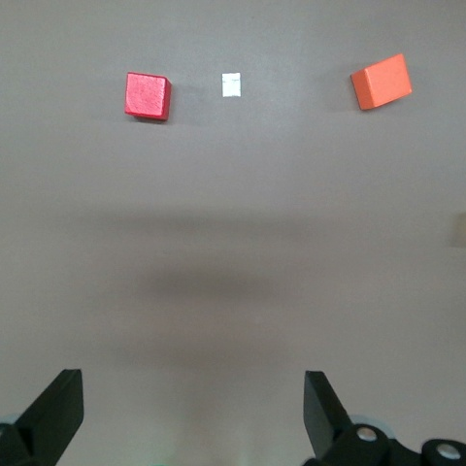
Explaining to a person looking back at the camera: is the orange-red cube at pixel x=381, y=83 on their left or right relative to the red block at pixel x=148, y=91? left
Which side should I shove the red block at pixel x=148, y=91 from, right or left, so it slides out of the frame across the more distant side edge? left
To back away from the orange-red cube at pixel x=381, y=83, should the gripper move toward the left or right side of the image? left
